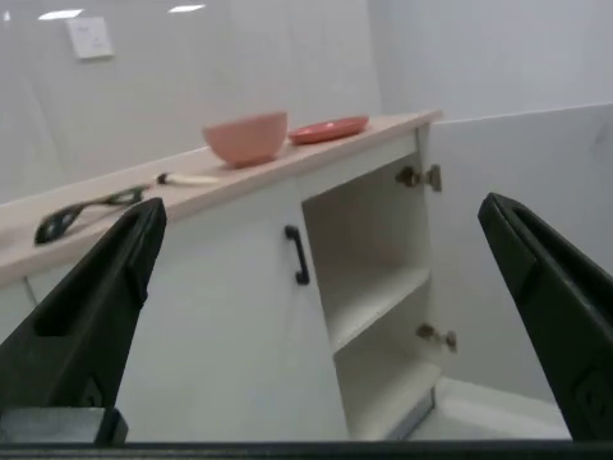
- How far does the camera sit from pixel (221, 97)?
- Around 1.270 meters
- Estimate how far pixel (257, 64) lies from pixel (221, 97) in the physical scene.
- Around 0.185 meters
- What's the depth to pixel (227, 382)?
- Around 0.631 meters
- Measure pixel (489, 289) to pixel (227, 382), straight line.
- Around 0.614 meters
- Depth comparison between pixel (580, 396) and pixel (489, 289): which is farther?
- Pixel (489, 289)
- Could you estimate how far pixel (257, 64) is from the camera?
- Around 1.353 meters
